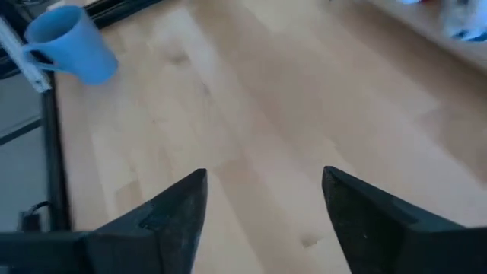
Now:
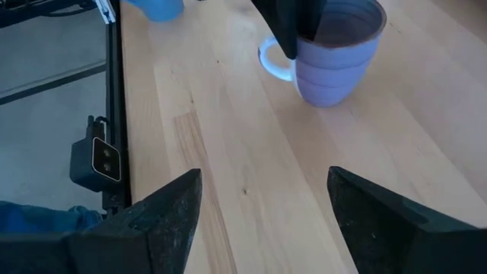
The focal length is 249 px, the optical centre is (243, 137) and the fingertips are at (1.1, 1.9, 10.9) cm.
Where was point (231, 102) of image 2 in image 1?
[171, 165]
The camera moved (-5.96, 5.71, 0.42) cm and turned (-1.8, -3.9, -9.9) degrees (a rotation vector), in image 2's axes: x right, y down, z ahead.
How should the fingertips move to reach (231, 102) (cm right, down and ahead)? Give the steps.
Same point in image 1: (171, 165)
Lens distortion: small
With the camera's turn undone = (171, 165) rotated by (1.8, 3.9, 9.9) degrees = (186, 146)
Parallax in x = 186 - 231 = -45 px
Pixels from centre = 186 - 243 = -57 px
Depth = (focal length × move right - pixels from centre × move ahead) / parallax = (249 × (-5.96) - (-57) × 0.42) / (-45) = (-1484.04 - (-23.94)) / (-45) = -1460.1 / (-45) = 32.4 cm
Right of the camera = (x - centre x) × depth / focal length = (231 - 243) × 32.4 / 249 = -1.6 cm
Down from the camera = (y - centre y) × depth / focal length = (102 - 137) × 32.4 / 249 = -4.6 cm
From the fingertips = (right, down, depth) - fingertips = (-1.6, -4.6, 32.4) - (1.1, 1.9, 10.9) = (-2.7, -6.5, 21.5) cm
If I closed now, would that point be between the fingertips? no
